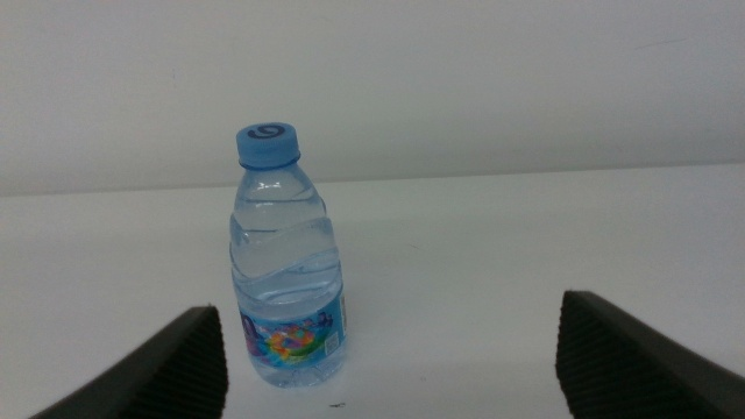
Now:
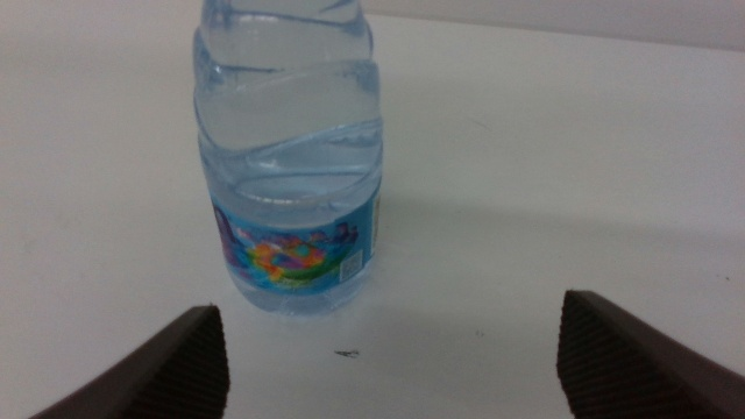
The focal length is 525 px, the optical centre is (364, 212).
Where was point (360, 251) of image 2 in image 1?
[336, 333]
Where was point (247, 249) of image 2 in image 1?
[266, 340]
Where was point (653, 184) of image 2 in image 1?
[532, 267]
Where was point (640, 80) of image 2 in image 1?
[520, 199]
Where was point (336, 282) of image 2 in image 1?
[324, 355]
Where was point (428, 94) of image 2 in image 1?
[372, 231]
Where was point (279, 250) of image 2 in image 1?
[286, 336]
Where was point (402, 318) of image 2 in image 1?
[371, 378]
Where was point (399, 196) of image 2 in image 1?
[360, 301]
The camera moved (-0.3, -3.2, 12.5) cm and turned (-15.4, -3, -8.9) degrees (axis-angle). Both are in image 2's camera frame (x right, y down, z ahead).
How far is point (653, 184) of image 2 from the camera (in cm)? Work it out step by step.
Same point in image 1: (532, 267)
Lens distortion: small
Without the rotation = (532, 267) rotated by (15.4, 3, 8.9) degrees = (563, 153)
Shift in x = 563 − 653 = -90 px
Pixels from centre = 563 − 364 = 199 px
Depth = (focal length × move right − pixels from centre × move ahead) ÷ shift = (525 × (-0.3) − 199 × 12.5) ÷ (-90) = (-157.5 − 2487.5) ÷ (-90) = -2645 ÷ (-90) = 29.4 cm
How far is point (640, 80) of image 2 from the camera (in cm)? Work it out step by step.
Same point in image 1: (520, 199)
Lens distortion: small
Without the rotation = (520, 199) rotated by (15.4, 3, 8.9) degrees = (569, 81)
Shift in x = 569 − 640 = -71 px
Pixels from centre = 569 − 364 = 205 px
Depth = (focal length × move right − pixels from centre × move ahead) ÷ shift = (525 × (-0.3) − 205 × 12.5) ÷ (-71) = (-157.5 − 2562.5) ÷ (-71) = -2720 ÷ (-71) = 38.3 cm
